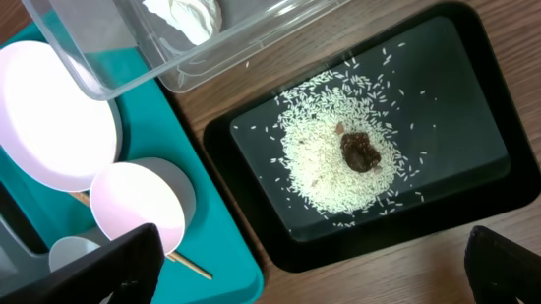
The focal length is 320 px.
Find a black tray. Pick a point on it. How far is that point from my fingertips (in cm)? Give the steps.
Where the fingertips would meet: at (311, 242), depth ≈ 9.5 cm
Black tray: at (477, 181), depth ≈ 31.2 cm
Forward = object depth - fingertip depth = 31.2 - 9.5 = 21.7 cm
Right of the fingertips ≈ 16.3 cm
Down from the fingertips ≈ 2.0 cm
Straight-line distance = √(forward² + right² + down²) = √(21.7² + 16.3² + 2.0²) = 27.2 cm
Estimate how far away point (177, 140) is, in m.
0.374
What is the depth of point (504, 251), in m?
0.077
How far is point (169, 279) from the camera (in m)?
0.443
